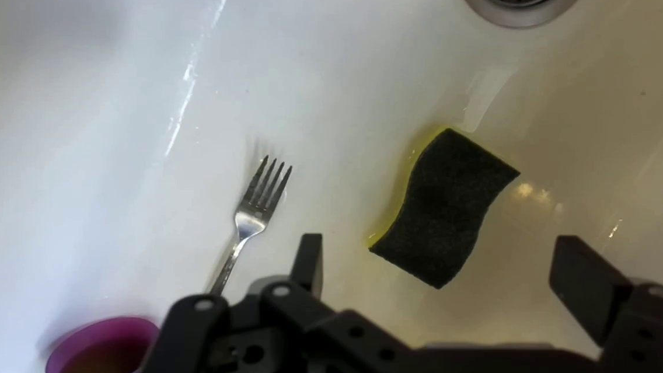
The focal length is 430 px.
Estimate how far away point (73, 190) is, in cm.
32.7
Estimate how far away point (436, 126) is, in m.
0.338
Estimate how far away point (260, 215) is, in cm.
34.3
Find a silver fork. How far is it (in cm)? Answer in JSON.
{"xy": [250, 220], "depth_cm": 34.3}
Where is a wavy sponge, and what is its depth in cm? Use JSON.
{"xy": [446, 209], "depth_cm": 33.6}
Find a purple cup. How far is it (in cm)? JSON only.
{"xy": [104, 366], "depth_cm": 34.0}
